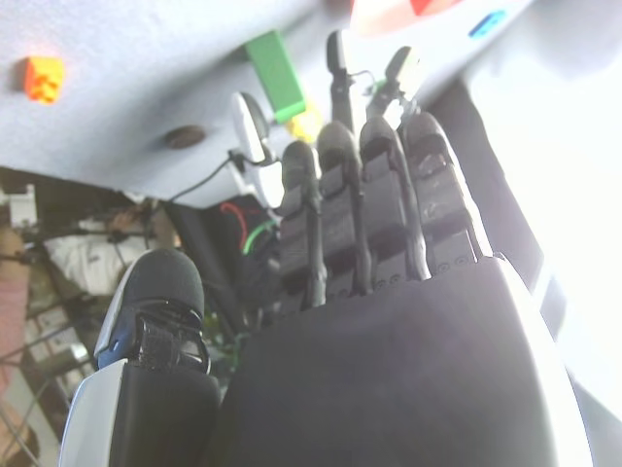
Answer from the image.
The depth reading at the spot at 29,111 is nine inches.
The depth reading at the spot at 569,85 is seventeen inches.
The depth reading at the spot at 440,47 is sixteen inches.
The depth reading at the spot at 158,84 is ten inches.
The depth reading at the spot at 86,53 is eight inches.
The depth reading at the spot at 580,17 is fifteen inches.
